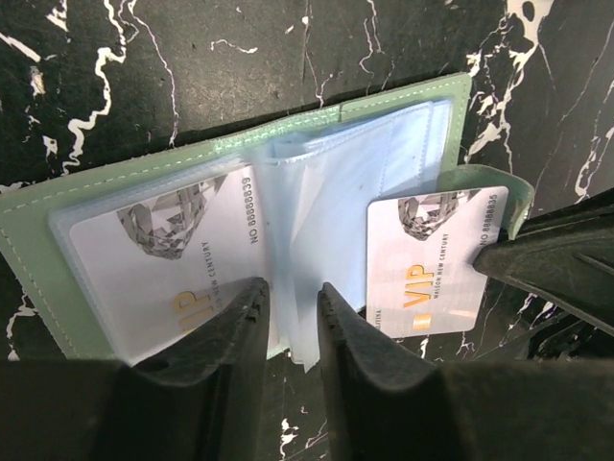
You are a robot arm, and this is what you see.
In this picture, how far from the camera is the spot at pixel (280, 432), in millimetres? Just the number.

228

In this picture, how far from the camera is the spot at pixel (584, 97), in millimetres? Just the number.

208

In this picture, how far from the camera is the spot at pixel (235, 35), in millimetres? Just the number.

108

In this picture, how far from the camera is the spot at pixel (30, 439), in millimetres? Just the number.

29

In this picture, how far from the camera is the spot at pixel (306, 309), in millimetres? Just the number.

166

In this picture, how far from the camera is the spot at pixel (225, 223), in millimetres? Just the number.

126

